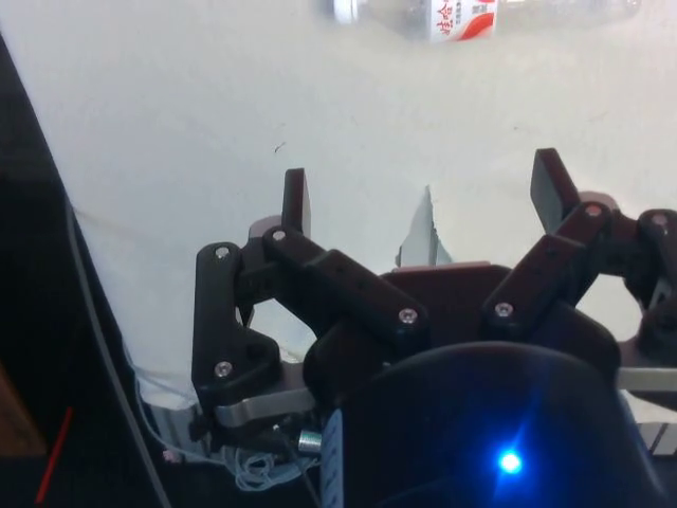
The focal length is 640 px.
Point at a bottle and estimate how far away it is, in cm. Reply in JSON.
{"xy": [431, 20], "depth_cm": 48.4}
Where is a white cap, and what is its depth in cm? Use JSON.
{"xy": [349, 15], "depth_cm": 49.5}
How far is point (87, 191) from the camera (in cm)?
66.5
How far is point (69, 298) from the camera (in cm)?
132.7
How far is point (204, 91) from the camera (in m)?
0.59
